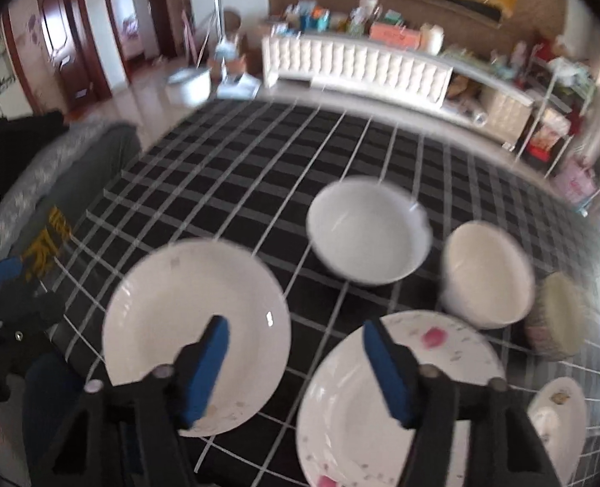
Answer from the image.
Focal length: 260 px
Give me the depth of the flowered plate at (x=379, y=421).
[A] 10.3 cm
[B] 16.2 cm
[B] 16.2 cm
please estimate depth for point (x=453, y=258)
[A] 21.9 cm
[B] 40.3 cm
[A] 21.9 cm
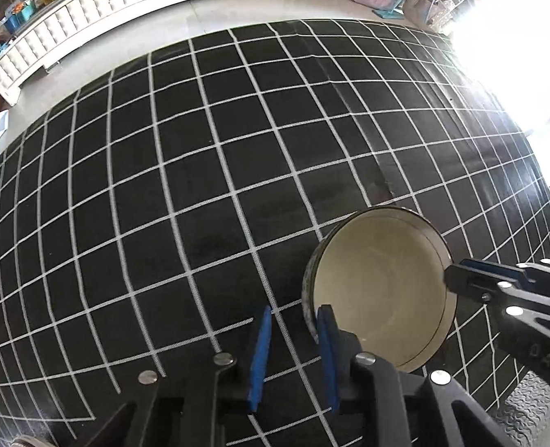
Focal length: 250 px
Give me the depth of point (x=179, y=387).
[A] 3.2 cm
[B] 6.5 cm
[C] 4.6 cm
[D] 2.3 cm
[B] 6.5 cm
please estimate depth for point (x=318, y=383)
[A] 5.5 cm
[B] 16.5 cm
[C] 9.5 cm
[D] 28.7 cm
[B] 16.5 cm
